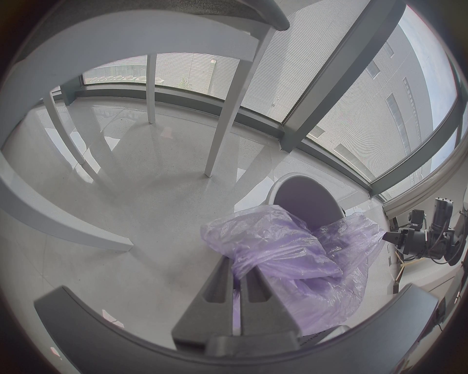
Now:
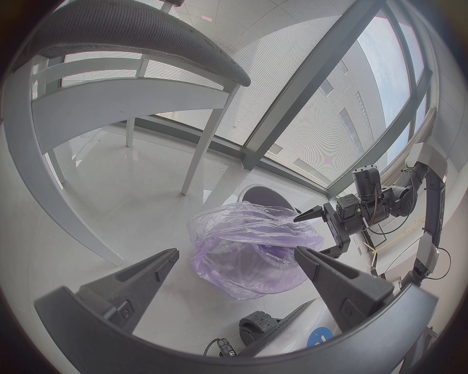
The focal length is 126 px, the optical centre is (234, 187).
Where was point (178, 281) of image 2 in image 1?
[188, 274]
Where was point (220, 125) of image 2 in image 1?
[255, 98]
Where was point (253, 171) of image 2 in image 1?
[292, 153]
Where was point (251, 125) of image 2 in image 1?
[291, 98]
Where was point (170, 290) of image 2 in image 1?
[178, 282]
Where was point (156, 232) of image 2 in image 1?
[172, 218]
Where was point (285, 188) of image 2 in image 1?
[325, 176]
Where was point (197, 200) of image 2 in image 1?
[223, 183]
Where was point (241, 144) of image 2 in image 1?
[280, 122]
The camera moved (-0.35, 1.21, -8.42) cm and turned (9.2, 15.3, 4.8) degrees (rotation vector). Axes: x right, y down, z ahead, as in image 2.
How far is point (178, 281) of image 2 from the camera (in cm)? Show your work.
In image 1: (188, 274)
Lens distortion: too large to triangulate
Estimated depth ≈ 28.1 cm
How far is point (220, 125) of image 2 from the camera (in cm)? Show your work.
In image 1: (255, 98)
Lens distortion: too large to triangulate
Estimated depth ≈ 71.9 cm
